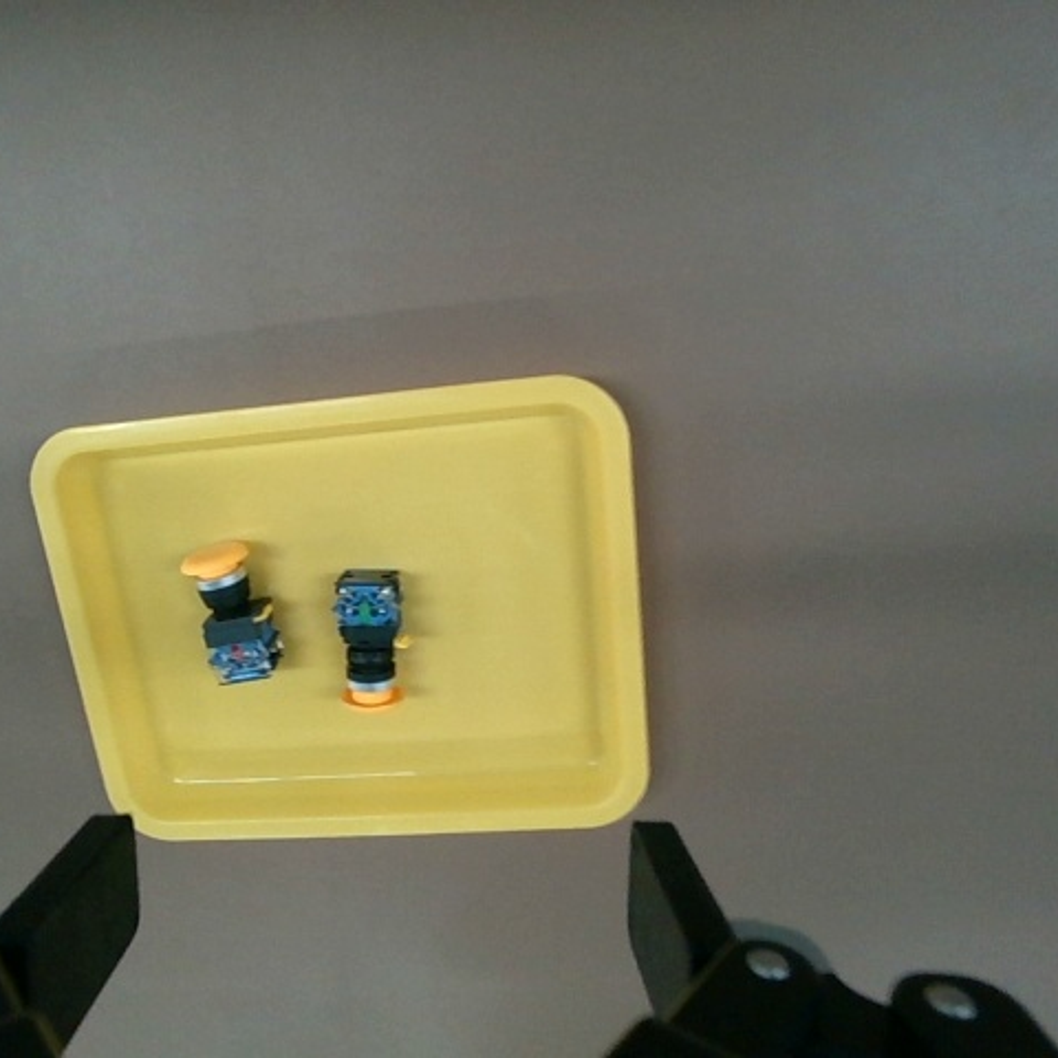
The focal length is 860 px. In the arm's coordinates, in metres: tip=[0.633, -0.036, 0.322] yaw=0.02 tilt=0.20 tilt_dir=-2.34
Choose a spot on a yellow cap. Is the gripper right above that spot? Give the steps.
Yellow cap: pixel (214, 560)
Spot straight below the gripper: (505, 491)
Error right in the image: about -0.160 m
Error up in the image: about -0.036 m
Image right, in the arm's axes = (cos(yaw), sin(yaw)) = (cos(0.02), sin(0.02)) = (1.000, 0.020)
Image up, in the arm's axes = (-sin(yaw), cos(yaw)) = (-0.020, 1.000)
Move = error right * image right + error up * image up = -0.160 * (1.000, 0.020) + (-0.036) * (-0.020, 1.000) = (-0.159, -0.039) m
Target = tip + move = (0.633, -0.036) + (-0.159, -0.039) = (0.474, -0.075) m
Length of the move = sqrt((-0.159)^2 + (-0.039)^2) = 0.164 m
Lined up (within 0.02 m)? 0.164 >= 0.02, so no
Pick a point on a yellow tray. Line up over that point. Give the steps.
Yellow tray: pixel (490, 490)
Spot straight below the gripper: (505, 491)
Error right in the image: about -0.008 m
Error up in the image: about 0.000 m
Image right, in the arm's axes = (cos(yaw), sin(yaw)) = (cos(0.02), sin(0.02)) = (1.000, 0.020)
Image up, in the arm's axes = (-sin(yaw), cos(yaw)) = (-0.020, 1.000)
Move = error right * image right + error up * image up = -0.008 * (1.000, 0.020) + 0.000 * (-0.020, 1.000) = (-0.008, 0.000) m
Target = tip + move = (0.633, -0.036) + (-0.008, 0.000) = (0.625, -0.036) m
Length of the move = sqrt((-0.008)^2 + 0.000^2) = 0.008 m
Lined up already (within 0.02 m)? 0.008 < 0.02, so yes
